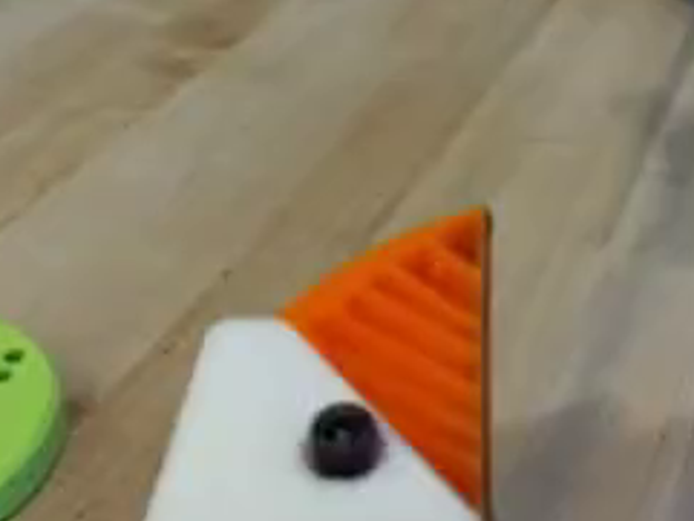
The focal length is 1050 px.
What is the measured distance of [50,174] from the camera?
47.4 centimetres

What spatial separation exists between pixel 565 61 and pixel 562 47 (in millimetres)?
15

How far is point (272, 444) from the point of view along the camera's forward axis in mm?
117

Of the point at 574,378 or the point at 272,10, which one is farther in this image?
the point at 272,10

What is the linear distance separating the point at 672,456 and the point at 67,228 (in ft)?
0.84

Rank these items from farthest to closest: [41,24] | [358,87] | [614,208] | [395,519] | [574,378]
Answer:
[41,24] > [358,87] > [614,208] > [574,378] > [395,519]

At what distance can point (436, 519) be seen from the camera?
0.349ft

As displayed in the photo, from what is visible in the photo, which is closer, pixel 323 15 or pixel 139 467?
pixel 139 467

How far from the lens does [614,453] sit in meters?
0.36

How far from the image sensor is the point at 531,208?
456mm

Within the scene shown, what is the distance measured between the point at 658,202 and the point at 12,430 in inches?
11.01

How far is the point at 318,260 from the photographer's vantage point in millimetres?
431

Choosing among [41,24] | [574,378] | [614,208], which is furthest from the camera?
[41,24]

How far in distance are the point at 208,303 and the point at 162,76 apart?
0.17 m

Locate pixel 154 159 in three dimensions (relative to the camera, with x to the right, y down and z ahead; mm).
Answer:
(-85, -46, 482)

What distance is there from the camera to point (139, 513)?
1.121 feet

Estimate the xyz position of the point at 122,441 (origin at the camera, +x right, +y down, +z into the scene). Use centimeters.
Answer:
(-7.3, 5.9, 36.3)

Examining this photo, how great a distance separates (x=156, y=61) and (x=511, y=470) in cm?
30.2

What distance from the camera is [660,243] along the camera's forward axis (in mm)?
439

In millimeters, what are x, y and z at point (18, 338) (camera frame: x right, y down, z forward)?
(-109, 25, 372)

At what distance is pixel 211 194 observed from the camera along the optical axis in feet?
1.52

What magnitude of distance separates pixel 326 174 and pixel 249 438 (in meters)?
0.36

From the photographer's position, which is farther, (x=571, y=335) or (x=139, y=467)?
(x=571, y=335)
